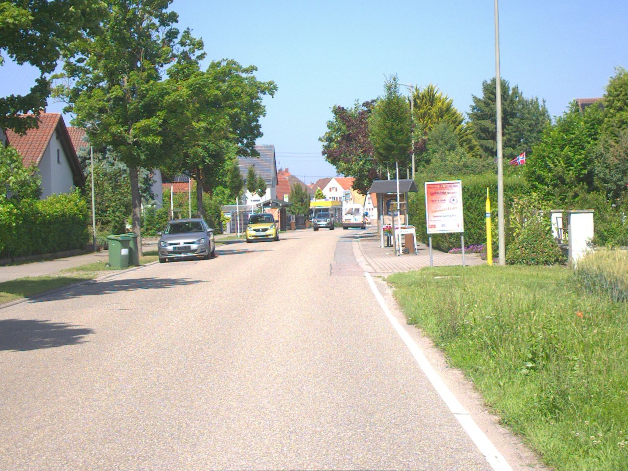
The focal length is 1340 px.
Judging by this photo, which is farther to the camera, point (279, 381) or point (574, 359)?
point (279, 381)

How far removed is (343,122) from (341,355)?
63.1 meters

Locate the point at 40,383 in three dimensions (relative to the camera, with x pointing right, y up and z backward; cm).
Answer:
(-248, -134, -1223)

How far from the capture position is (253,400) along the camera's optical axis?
1095 cm

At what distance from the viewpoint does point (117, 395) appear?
11105 mm

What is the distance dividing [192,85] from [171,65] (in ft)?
6.24

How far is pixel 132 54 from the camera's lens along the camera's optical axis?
160ft

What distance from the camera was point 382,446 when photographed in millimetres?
8860

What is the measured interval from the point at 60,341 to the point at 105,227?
144 ft

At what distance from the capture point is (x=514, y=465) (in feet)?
27.4

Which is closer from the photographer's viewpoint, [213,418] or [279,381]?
[213,418]

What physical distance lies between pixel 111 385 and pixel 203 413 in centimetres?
201

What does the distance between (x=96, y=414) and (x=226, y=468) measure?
242 centimetres

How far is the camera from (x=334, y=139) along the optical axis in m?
76.5

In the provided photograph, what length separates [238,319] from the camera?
1958 centimetres

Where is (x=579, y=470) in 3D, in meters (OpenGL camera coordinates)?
(1.53, -1.34, -7.74)

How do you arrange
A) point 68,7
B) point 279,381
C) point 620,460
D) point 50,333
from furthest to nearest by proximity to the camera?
point 68,7 → point 50,333 → point 279,381 → point 620,460

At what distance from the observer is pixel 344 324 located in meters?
18.7

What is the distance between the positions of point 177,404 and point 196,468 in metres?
2.70

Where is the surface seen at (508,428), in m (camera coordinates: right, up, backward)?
(1.38, -1.36, -9.55)

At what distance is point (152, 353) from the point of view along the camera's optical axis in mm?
14734

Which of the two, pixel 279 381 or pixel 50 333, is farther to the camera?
pixel 50 333

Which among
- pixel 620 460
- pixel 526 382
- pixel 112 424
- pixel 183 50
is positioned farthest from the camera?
pixel 183 50
